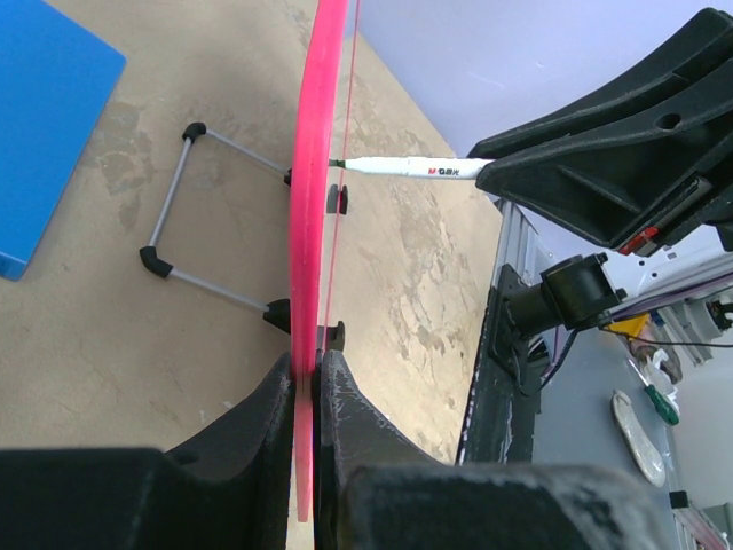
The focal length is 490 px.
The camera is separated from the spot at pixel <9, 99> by 294 mm.
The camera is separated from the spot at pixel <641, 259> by 577 mm.
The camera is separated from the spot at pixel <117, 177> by 346 mm.
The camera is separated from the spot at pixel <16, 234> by 262 mm.
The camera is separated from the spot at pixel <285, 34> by 598 mm.
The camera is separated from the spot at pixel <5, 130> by 283 mm.
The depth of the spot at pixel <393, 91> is 760 mm.
